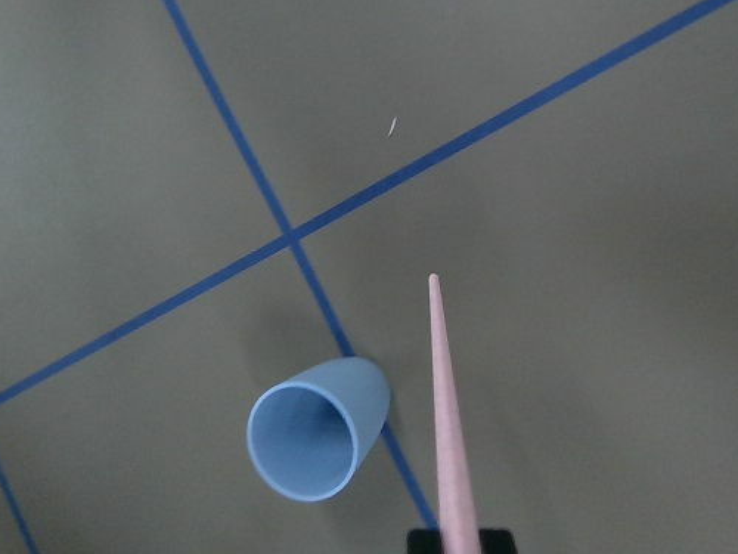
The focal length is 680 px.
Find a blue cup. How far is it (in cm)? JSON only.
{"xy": [315, 424], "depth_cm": 52.0}
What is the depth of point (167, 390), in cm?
59.9
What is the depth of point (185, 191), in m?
0.582
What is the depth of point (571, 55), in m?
0.477
